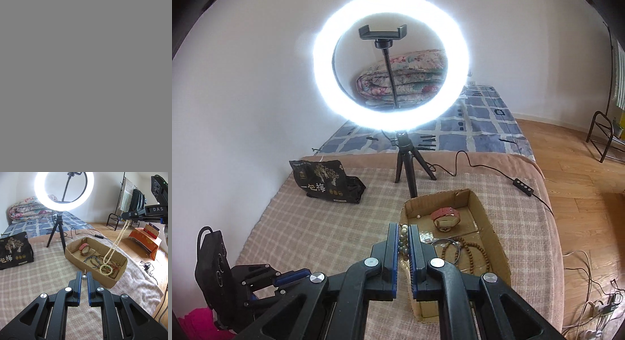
Work out how far the red-strapped watch near (85, 249) is from the camera's viewpoint. (Unit: cm) Format: JSON
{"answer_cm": 40.7}
Say the depth of the cardboard box near (79, 261). (Unit: cm) Format: JSON
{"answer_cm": 30.1}
Estimate the distance from the camera to the surface at (70, 260). (Unit: cm) Format: JSON
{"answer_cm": 36.0}
What distance is the surface at (114, 272) from the camera at, in cm? Format: JSON
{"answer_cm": 34.5}
What is the direct line distance between the tripod near (59, 225) and the folded quilt near (29, 209), in cm? Format: JSON
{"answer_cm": 84.9}
Please determine how far apart the red-strapped watch near (85, 249) and the cardboard box near (79, 261) are. (Unit: cm) Format: JSON
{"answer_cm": 12.1}
Say the depth of the tripod near (59, 225). (Unit: cm) Format: JSON
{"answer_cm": 34.5}
Not the pixel distance, the real one: how far is the surface at (135, 225) from the surface at (70, 260), in cm? Format: JSON
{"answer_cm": 340.0}
